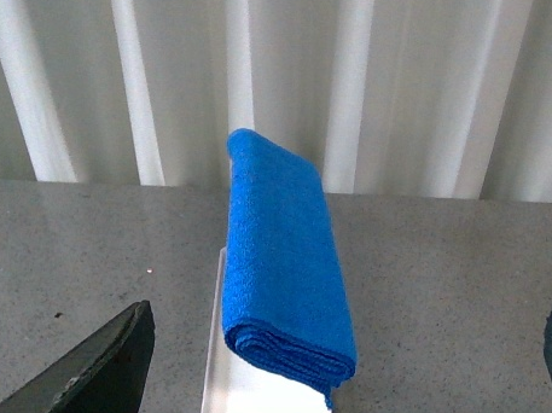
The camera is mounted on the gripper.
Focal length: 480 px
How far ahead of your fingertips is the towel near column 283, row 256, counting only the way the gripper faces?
0.221m
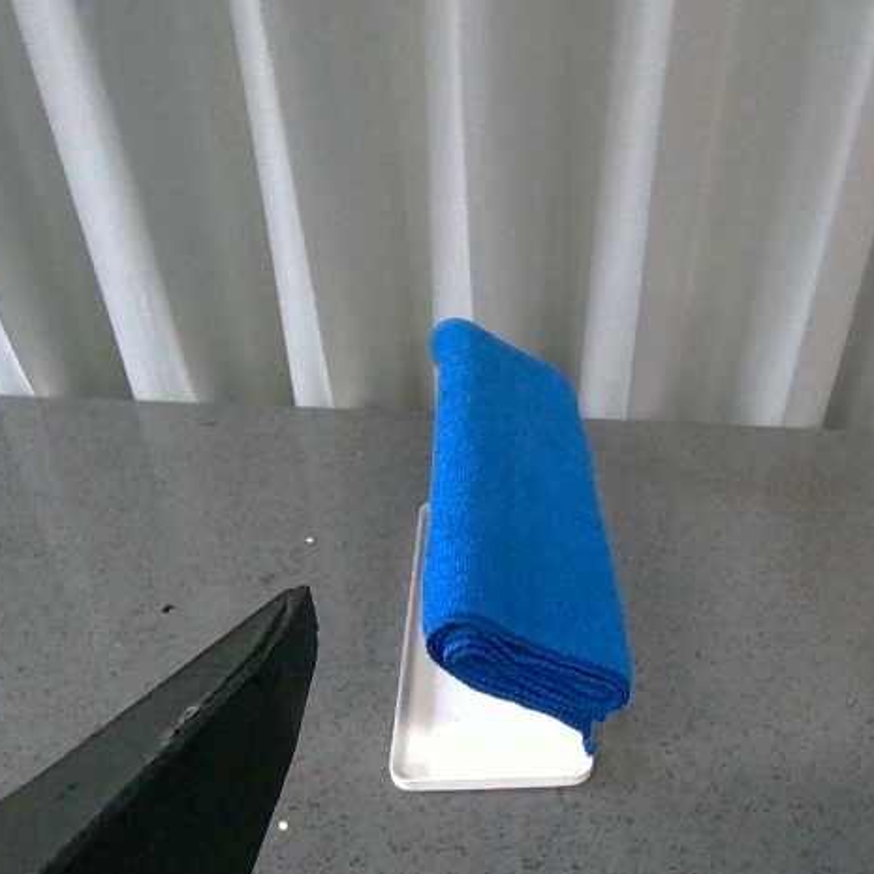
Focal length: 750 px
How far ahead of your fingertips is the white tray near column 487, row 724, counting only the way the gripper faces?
0.217m
